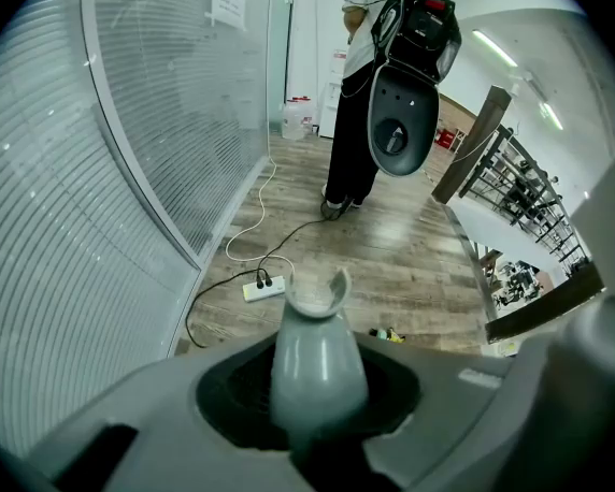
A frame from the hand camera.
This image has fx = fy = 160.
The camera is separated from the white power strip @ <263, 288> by 72.8 centimeters.
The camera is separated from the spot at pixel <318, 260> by 89.6 centimeters.
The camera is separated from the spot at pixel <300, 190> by 126.4 centimeters.
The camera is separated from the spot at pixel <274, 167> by 146.3 centimeters.
